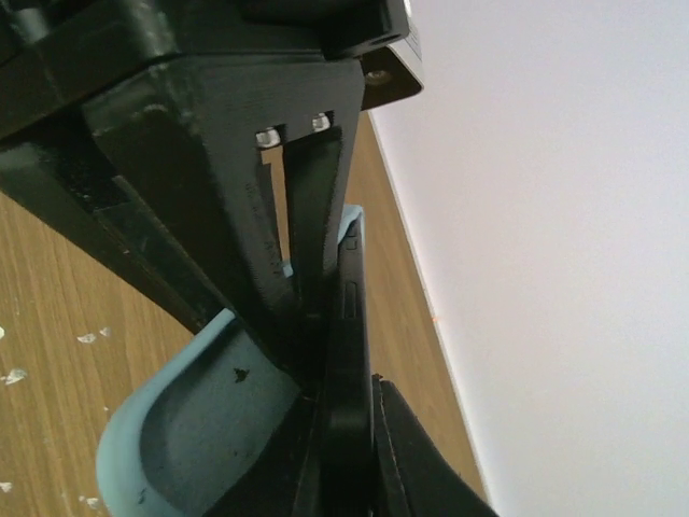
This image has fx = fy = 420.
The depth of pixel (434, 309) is 566 mm.
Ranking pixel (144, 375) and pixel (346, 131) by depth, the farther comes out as pixel (144, 375).
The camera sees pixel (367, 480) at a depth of 61 mm.
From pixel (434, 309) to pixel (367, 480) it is 519 mm.
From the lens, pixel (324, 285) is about 109 mm away.
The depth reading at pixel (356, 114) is 108 mm.
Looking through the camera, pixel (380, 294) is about 471 mm away.
